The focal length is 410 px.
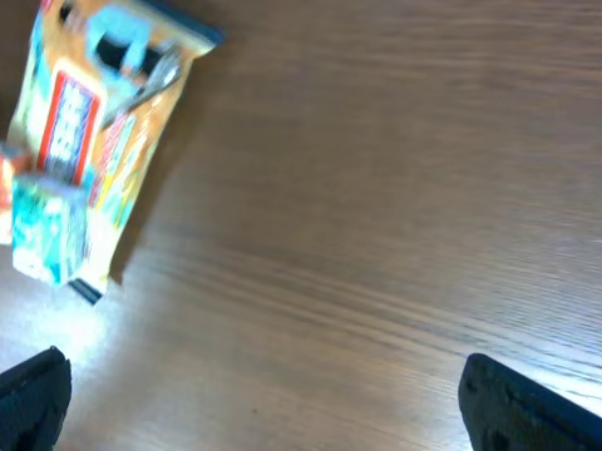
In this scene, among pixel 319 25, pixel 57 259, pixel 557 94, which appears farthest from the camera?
pixel 57 259

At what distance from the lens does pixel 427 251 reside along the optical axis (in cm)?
26.4

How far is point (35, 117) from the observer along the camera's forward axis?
11.08 inches

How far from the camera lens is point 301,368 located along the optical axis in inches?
11.88

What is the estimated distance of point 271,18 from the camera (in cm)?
25.8

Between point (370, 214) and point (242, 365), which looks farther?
point (242, 365)

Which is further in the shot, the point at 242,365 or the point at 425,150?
the point at 242,365

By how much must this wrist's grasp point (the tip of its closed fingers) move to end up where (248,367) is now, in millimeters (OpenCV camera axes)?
(-32, 76, 219)

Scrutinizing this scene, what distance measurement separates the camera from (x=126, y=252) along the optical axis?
12.64 inches

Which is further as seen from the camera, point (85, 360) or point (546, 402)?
point (85, 360)

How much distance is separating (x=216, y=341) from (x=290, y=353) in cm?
6.0

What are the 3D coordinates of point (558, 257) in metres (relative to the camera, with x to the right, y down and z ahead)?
(0.147, 0.018, 0.247)

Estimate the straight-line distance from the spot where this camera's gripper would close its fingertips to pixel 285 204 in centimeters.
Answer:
19.2

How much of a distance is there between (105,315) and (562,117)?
0.356m

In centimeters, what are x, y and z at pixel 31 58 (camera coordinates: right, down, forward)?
(-19.0, -11.9, 26.9)

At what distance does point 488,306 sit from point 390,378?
82 millimetres

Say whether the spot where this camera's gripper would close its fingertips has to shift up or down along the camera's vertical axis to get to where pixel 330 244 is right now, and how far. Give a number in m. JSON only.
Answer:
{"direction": "up", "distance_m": 0.021}

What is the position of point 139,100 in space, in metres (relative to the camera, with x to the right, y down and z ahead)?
(-0.103, -0.080, 0.250)

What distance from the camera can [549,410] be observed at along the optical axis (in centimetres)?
7.1

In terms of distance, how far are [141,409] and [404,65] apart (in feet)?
1.130

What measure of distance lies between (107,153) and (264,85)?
11.6 cm

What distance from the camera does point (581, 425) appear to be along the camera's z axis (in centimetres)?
6.6

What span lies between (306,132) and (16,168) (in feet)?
0.704

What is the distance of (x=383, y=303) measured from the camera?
277 millimetres

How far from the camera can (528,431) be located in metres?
0.076

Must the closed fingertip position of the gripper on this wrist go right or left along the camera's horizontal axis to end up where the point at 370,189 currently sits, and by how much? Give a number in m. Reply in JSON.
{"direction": "right", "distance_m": 0.053}

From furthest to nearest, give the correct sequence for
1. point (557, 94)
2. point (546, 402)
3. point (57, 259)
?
point (57, 259), point (557, 94), point (546, 402)
